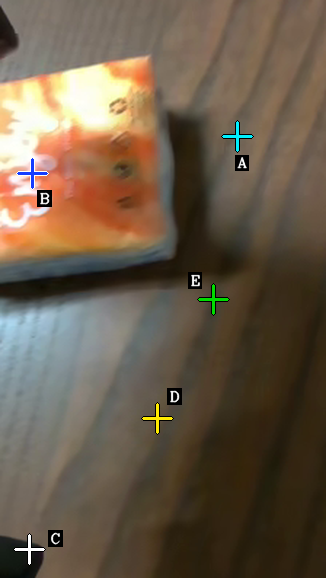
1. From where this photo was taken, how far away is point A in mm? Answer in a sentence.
The camera is separated from point A by 138 millimetres.
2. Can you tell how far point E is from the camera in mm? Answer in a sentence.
From the lens, point E is about 132 millimetres away.
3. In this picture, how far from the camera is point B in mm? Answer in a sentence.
From the viewpoint of this photo, point B is 116 millimetres away.
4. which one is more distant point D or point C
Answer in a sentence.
In terms of distance to the camera, between point D and point C the larger belongs to point D.
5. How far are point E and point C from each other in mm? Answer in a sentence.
Point E and point C sit about 75 millimetres from each other.
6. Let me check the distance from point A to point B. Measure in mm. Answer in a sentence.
Measured point to point, point A and point B are 61 millimetres apart.
